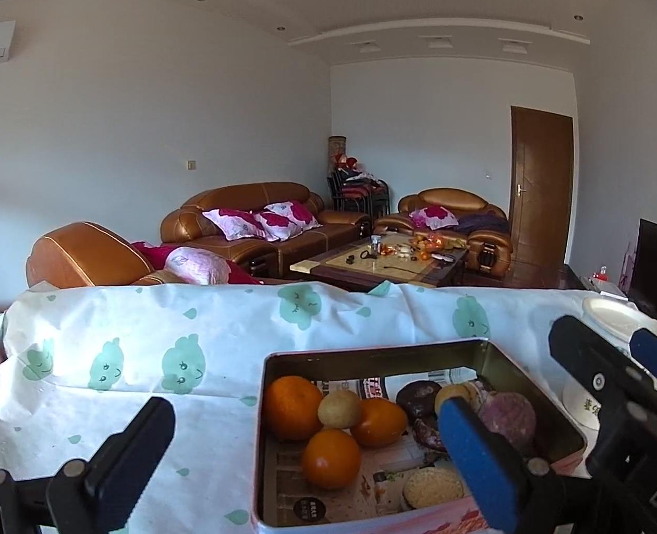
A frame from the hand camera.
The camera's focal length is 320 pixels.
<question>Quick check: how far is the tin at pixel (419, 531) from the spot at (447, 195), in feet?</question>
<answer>13.3</answer>
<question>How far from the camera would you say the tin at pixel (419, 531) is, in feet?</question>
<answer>0.4</answer>
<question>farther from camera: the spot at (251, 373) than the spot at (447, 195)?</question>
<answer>no</answer>
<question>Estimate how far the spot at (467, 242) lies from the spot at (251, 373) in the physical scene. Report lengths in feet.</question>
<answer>10.4</answer>
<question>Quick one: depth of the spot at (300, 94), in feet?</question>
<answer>12.5</answer>
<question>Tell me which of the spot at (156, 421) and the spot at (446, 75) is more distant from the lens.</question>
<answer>spot at (446, 75)</answer>
